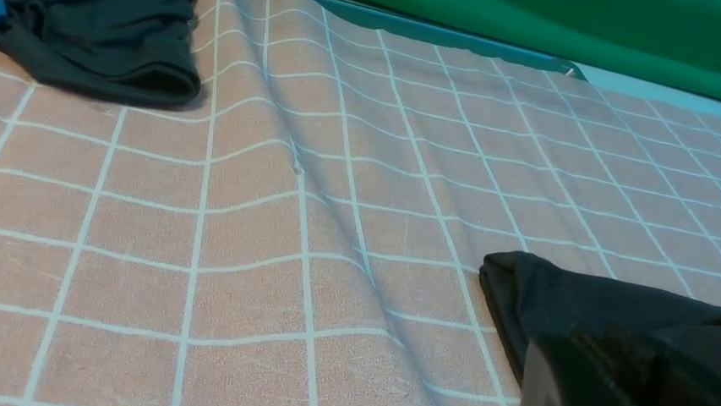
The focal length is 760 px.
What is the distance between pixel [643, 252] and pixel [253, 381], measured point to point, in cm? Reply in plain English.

Measured in 3D, the distance from pixel [643, 252] to pixel [253, 381] is 27.7 centimeters.

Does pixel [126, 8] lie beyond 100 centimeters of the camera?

No.

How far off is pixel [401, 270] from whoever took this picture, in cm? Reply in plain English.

The distance between the lens and pixel [401, 270] is 37.4 centimeters.

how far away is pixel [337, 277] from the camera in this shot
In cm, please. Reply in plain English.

Relative to the camera, pixel [337, 277] sits at a depth of 32.1 centimeters.

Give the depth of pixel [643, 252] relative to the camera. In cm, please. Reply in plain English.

Measured from the camera, pixel [643, 252] is 46.7 centimeters away.

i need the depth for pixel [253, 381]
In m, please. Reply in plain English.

Pixel [253, 381] lies at roughly 0.287 meters from the camera.

